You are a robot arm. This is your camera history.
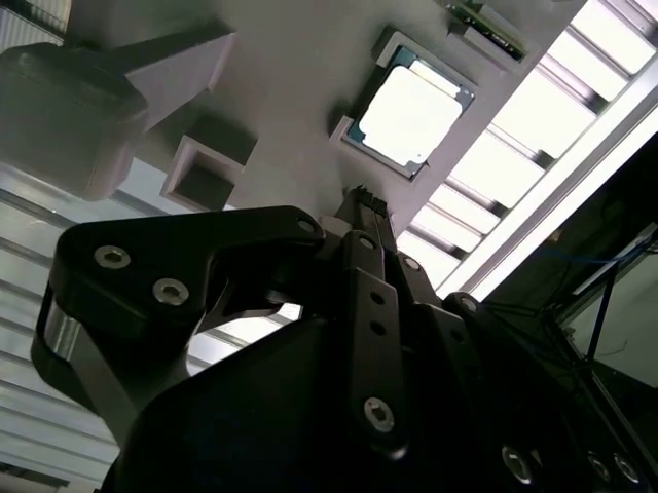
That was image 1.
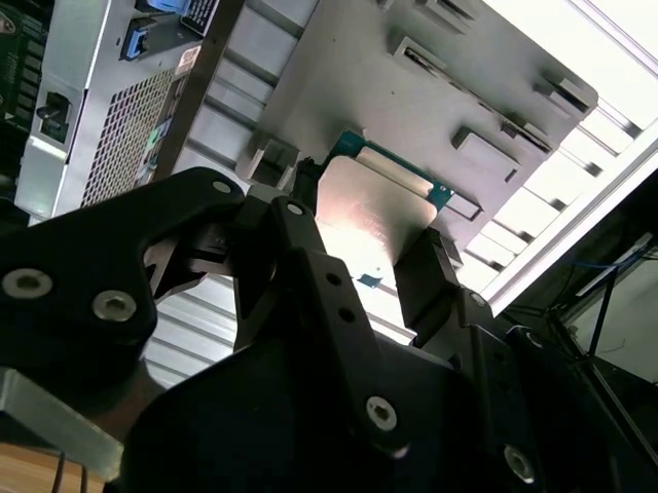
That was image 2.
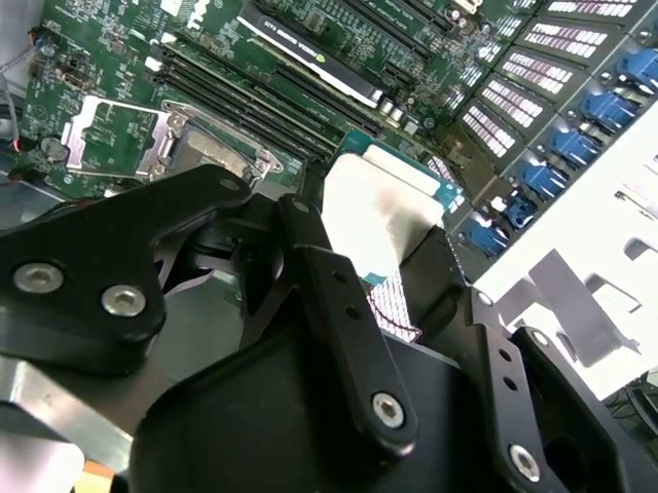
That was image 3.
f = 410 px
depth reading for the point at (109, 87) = 11.7 in.
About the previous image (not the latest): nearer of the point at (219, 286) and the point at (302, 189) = The point at (302, 189).
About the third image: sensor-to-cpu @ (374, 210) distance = 5.7 in.
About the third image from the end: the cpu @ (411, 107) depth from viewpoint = 8.2 in.
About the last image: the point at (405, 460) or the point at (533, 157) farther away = The point at (533, 157).
